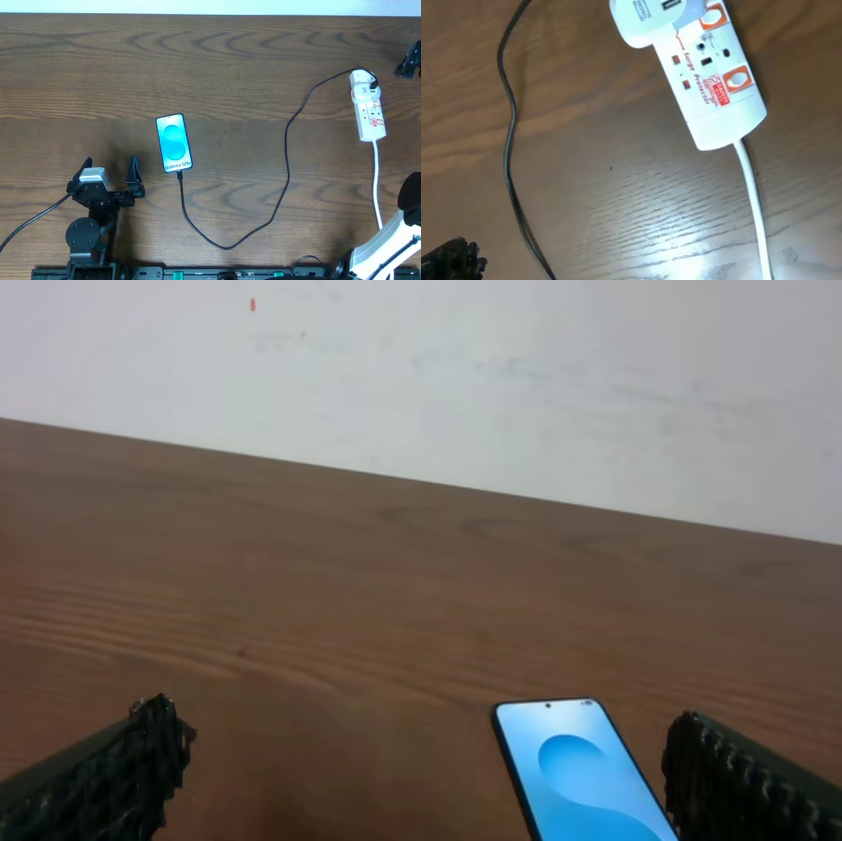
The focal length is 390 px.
The fingertips will meet the white adapter @ [647, 12] after a gripper-frame move of 6 millimeters to the left, 22 millimeters up and 216 millimeters forward.
The distance separating the strip @ [711, 82] from the fingertips is 235 millimeters.
